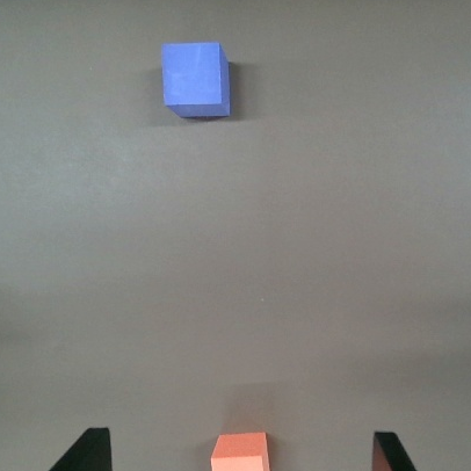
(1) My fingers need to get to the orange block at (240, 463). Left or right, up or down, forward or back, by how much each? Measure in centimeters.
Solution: left: 2.6 centimetres, down: 19.6 centimetres, forward: 33.3 centimetres
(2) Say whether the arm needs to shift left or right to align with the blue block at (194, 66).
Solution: left
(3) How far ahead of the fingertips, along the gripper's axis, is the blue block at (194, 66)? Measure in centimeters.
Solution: approx. 31.8 centimetres
